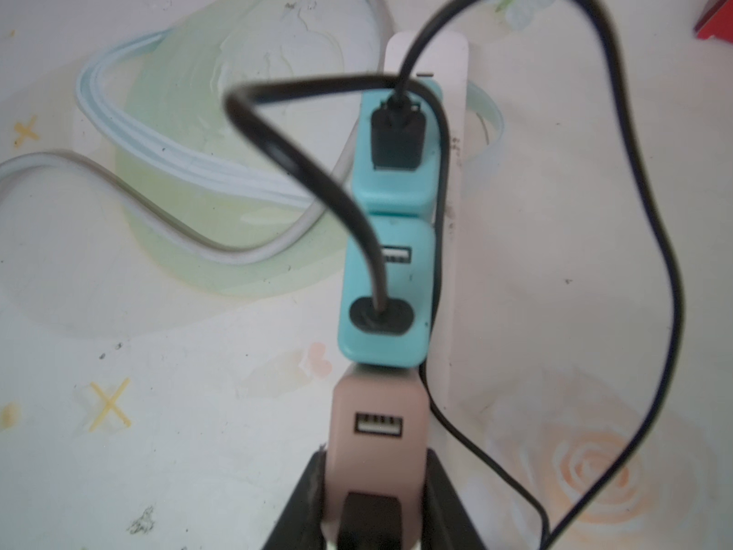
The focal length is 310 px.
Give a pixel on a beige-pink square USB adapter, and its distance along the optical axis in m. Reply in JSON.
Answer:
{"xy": [375, 419], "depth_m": 0.084}

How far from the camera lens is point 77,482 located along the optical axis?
0.162 metres

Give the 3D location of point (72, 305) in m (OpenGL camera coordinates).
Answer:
(-0.173, -0.017, -0.184)

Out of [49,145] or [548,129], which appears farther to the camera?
[49,145]

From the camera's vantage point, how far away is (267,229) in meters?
0.174

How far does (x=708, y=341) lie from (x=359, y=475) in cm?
16.6

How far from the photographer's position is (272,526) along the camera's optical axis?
0.144m

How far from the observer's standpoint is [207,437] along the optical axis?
0.515 ft

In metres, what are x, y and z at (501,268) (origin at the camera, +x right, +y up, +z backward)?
(0.068, 0.003, -0.152)

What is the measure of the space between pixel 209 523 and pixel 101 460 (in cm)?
6.9

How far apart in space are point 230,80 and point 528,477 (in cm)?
26.1

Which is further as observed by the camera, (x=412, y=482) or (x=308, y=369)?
(x=308, y=369)

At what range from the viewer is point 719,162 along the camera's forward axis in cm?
14.8

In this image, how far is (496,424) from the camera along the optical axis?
0.456 feet

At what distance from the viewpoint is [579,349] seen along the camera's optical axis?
14.0cm

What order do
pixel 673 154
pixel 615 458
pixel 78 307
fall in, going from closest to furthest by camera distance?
pixel 615 458, pixel 673 154, pixel 78 307

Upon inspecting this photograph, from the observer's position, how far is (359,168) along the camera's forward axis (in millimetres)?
103

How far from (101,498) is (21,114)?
0.788 feet
